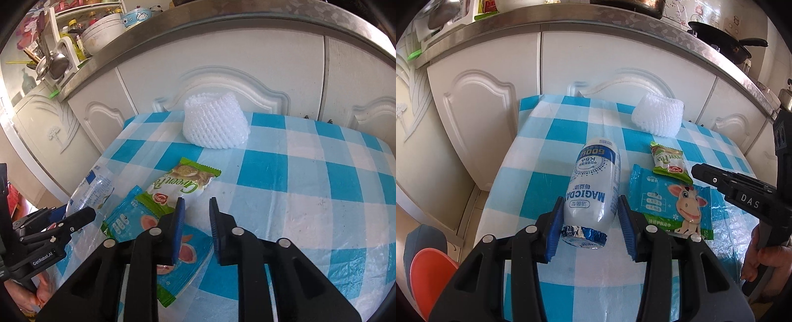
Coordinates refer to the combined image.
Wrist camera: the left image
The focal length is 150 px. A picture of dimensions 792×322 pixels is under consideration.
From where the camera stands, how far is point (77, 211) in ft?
0.410

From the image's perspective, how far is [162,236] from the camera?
0.237 feet

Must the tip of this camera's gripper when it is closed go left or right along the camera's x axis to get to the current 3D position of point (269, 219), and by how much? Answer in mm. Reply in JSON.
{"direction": "right", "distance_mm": 64}

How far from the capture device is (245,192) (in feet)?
0.497

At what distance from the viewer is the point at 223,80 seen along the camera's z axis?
0.232m

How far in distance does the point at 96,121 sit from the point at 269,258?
61.0cm

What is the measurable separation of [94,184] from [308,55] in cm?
34.2

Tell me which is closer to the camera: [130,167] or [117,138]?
[130,167]

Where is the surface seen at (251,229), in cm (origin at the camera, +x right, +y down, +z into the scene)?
(4.8, 5.9, 12.4)

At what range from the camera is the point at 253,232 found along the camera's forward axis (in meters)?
0.122

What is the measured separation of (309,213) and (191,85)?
270mm

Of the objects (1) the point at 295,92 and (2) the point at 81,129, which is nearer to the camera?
(1) the point at 295,92

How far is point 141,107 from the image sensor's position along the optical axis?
13.37 inches

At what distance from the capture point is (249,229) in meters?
0.125

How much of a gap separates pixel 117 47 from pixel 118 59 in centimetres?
3.8

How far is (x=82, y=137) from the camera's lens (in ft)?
1.965

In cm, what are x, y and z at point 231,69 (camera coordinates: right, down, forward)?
(5.2, -15.4, 21.1)

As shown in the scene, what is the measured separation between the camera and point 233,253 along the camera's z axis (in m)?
0.065

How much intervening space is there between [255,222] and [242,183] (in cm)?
4.7

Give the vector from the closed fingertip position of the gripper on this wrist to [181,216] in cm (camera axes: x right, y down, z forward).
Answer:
(-1.3, -0.1, -3.0)

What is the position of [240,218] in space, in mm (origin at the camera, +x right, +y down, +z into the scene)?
(39, 51, 134)

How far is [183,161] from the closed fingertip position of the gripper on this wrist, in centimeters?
7.0

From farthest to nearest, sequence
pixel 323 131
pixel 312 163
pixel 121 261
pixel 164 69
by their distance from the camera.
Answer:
pixel 164 69, pixel 323 131, pixel 312 163, pixel 121 261

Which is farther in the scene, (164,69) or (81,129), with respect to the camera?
(81,129)

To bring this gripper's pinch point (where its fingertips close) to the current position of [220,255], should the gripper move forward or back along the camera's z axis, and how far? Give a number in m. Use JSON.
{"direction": "back", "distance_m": 0.065}

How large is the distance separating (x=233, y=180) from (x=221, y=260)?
110 mm

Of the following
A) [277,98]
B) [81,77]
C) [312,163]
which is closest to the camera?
[312,163]
